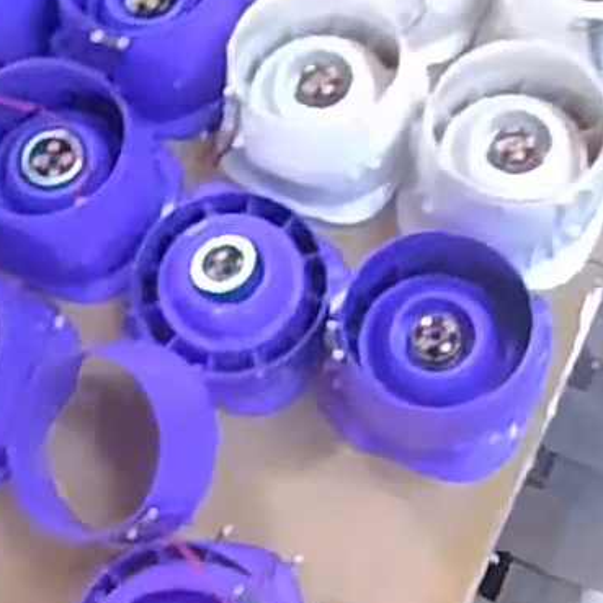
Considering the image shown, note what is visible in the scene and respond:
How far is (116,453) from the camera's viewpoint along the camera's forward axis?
2.347ft

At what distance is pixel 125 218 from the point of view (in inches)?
27.35

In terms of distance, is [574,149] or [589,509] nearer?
[574,149]

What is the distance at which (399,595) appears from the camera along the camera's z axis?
65.1 centimetres

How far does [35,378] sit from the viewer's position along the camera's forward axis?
65.0 centimetres

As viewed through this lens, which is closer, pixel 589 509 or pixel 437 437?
pixel 437 437

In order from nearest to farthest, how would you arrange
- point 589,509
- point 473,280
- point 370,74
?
point 473,280, point 370,74, point 589,509

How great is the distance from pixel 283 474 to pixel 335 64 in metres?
0.275

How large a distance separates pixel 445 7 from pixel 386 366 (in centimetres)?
26.3

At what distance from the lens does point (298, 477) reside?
0.682 metres

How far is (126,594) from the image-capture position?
0.593 metres

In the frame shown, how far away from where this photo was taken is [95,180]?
67.1 cm

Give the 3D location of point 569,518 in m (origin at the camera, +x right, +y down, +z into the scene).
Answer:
(0.297, 0.241, 1.137)

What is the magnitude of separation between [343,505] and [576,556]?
0.549 meters

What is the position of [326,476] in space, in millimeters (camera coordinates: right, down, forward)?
(16, 116, 681)

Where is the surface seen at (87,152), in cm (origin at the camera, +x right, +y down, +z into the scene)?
(-13.9, -9.7, 67.5)

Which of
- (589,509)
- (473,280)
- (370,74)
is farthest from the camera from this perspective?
(589,509)

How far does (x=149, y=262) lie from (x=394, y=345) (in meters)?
0.175

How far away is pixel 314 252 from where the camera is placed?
676 millimetres

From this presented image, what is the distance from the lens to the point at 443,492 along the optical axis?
66.6 cm

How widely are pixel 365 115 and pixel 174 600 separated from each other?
0.332 m

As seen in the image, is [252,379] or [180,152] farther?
[180,152]

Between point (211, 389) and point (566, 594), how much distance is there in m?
0.663
